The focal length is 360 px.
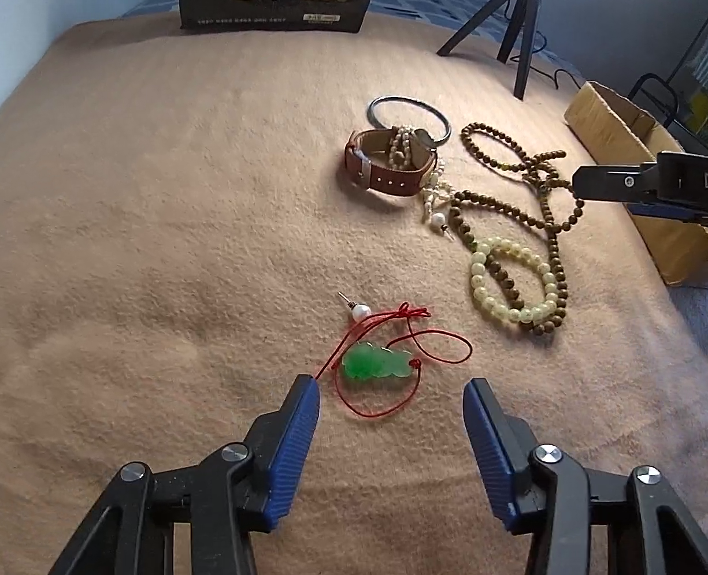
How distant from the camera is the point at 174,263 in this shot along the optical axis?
16.2cm

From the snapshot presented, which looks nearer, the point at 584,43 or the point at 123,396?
the point at 123,396

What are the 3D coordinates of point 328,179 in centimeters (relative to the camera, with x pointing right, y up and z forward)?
(-1.6, 6.6, 20.9)

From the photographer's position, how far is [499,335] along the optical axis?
0.17m

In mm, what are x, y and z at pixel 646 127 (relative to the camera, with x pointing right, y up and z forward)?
(402, 232, 334)

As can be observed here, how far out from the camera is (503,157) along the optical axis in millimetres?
261

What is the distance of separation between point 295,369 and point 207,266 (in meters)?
0.07

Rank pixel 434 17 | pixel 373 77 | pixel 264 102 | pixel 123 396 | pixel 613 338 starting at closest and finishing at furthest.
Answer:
pixel 123 396 < pixel 613 338 < pixel 264 102 < pixel 373 77 < pixel 434 17

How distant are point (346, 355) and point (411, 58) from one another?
14.43 inches

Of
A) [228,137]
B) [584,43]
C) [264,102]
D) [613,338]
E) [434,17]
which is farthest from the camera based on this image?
[584,43]

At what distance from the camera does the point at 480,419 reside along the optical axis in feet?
0.29

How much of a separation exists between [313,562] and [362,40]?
1.574 feet

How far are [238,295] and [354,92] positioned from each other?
215 millimetres

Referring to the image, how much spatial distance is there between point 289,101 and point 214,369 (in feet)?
0.70

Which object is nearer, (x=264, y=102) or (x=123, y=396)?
(x=123, y=396)

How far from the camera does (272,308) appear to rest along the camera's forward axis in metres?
0.16

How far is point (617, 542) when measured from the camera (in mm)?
45

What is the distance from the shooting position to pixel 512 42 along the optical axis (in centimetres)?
39.1

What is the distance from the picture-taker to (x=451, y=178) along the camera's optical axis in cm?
23.2

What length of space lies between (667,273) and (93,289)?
413mm

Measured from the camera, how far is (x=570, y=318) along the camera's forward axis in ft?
0.61

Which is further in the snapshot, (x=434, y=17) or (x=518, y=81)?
(x=434, y=17)

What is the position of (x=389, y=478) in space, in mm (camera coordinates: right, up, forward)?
(13, -77, 128)
